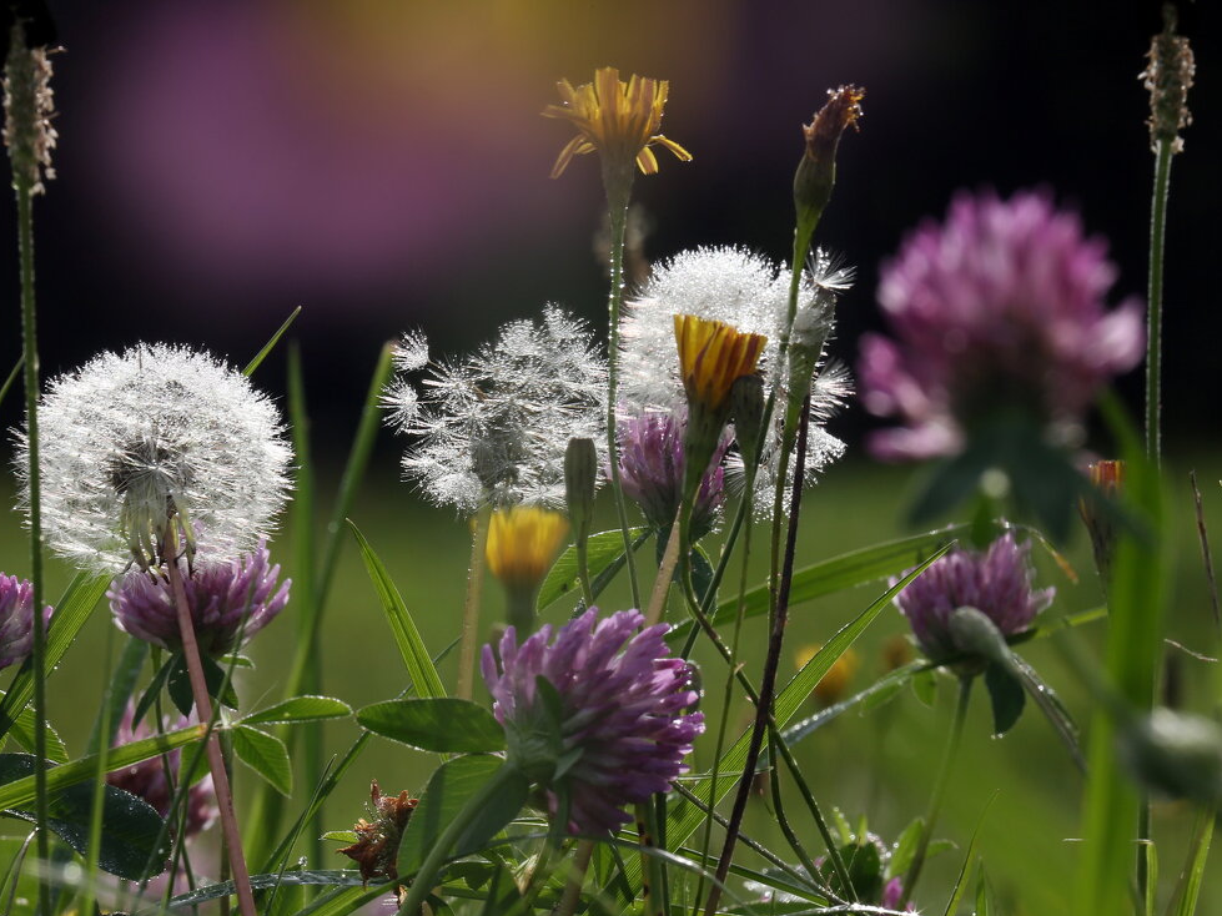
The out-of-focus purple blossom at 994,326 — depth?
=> The depth of the out-of-focus purple blossom at 994,326 is 23.5cm.
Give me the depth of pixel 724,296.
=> Measured from the camera, pixel 724,296 is 41.5cm away.
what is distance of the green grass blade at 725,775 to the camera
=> The distance from the camera to the green grass blade at 725,775 is 38.0cm.
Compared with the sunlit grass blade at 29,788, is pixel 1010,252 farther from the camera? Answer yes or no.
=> no
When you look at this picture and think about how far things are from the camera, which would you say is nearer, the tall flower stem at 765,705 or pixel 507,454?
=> Of the tall flower stem at 765,705 and pixel 507,454, the shallower in depth is the tall flower stem at 765,705.
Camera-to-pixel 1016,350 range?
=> The z-distance from the camera to pixel 1016,350 is 23.5cm.
